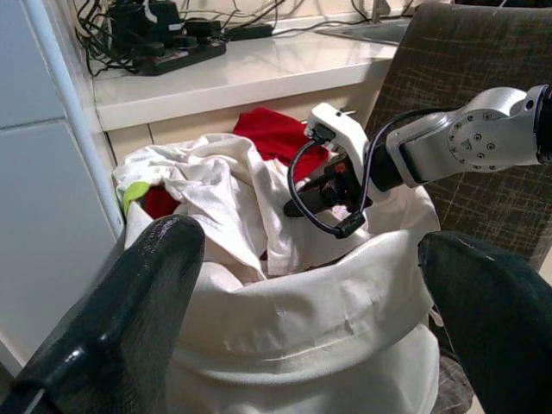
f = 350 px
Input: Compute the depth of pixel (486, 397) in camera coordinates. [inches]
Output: 2.9 inches
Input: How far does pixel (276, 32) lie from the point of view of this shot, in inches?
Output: 46.9 inches
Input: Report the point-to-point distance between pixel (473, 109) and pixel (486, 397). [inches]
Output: 9.9 inches
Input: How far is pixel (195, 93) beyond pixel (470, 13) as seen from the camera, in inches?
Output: 3.9 inches
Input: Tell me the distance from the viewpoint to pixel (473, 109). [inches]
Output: 10.6 inches
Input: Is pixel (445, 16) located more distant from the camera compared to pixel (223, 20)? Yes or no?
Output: no
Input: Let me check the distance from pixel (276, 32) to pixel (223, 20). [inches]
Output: 7.2 inches
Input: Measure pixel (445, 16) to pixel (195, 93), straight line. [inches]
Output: 17.6 inches
